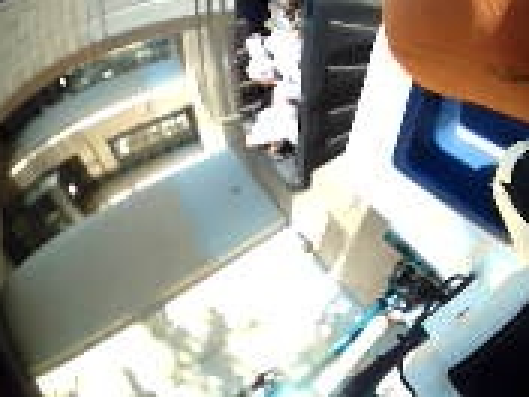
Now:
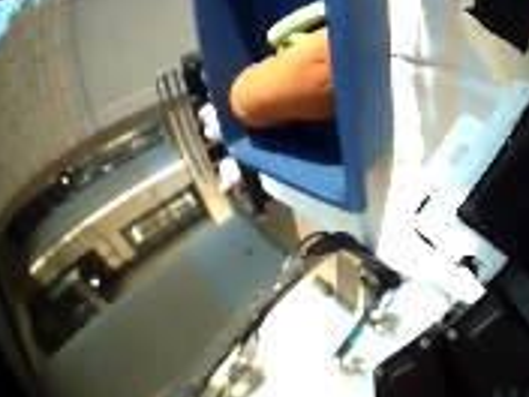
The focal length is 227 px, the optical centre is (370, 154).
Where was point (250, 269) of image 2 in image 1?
[236, 209]
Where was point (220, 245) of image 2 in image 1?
[208, 176]
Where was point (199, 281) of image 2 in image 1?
[179, 209]
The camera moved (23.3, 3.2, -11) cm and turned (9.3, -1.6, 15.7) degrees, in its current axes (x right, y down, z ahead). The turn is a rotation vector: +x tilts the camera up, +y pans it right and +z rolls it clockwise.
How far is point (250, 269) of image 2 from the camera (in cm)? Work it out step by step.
Match in image 1: (236, 209)
Lens distortion: too large to triangulate
Depth ≈ 300.1 cm
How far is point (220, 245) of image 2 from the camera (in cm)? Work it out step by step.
Match in image 1: (208, 176)
Lens distortion: too large to triangulate
Depth ≈ 332.2 cm
